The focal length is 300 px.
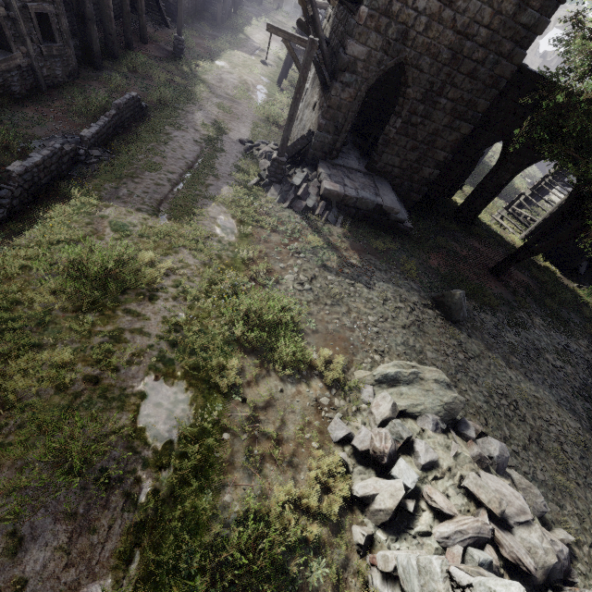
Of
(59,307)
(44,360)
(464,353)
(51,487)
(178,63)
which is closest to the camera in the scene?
(51,487)

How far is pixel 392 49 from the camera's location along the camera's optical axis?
32.8 ft

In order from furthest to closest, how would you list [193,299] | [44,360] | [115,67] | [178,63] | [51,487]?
[178,63], [115,67], [193,299], [44,360], [51,487]

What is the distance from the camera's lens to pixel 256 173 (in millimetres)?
12227

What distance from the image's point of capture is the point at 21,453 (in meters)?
3.79

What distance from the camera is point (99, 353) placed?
5.11 meters

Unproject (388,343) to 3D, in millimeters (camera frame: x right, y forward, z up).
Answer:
(2463, 7844, -1262)

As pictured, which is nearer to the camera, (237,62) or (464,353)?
(464,353)

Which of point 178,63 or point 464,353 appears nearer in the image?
point 464,353

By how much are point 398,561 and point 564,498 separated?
5.61 m

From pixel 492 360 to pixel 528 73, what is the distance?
1152 cm

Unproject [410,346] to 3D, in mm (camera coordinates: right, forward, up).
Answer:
(3127, 8102, -1380)

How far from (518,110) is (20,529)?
19124 millimetres

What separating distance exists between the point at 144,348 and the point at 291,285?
3979 mm

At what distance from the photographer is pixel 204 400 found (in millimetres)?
5188

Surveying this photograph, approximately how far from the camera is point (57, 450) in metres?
4.02

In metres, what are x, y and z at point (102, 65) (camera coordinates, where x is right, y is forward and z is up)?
(-9.32, 14.24, 11.10)

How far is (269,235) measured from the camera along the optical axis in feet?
31.3

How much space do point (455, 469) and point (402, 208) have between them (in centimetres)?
1053

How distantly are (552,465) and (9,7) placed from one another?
20.0 metres

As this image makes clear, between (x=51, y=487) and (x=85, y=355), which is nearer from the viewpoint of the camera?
(x=51, y=487)

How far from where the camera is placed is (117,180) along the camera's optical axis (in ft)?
28.6

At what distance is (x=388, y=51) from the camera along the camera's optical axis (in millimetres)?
10023
